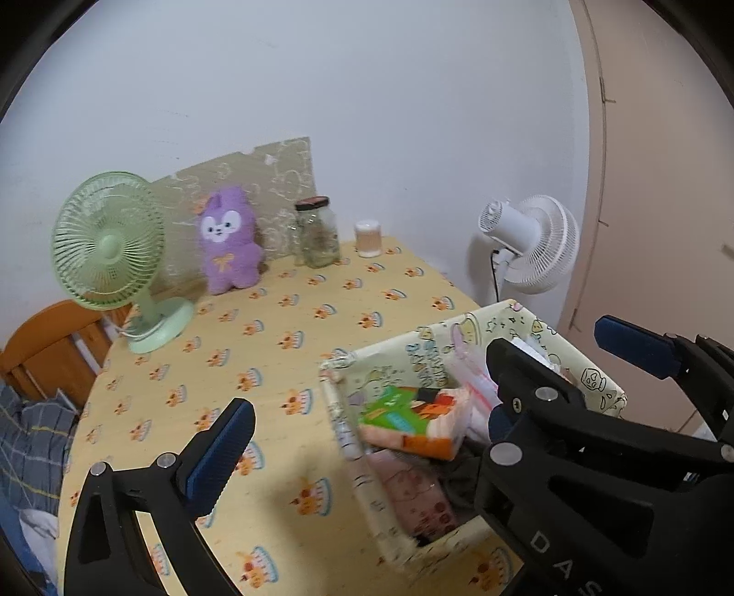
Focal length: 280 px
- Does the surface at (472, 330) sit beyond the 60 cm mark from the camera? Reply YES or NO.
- NO.
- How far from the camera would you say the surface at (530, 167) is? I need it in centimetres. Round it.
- 73 cm.
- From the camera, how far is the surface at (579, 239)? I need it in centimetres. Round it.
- 55 cm.
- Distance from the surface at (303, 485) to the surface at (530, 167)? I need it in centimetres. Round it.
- 102 cm.
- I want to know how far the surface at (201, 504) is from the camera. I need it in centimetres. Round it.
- 6 cm.
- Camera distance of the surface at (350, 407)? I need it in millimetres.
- 228 mm.
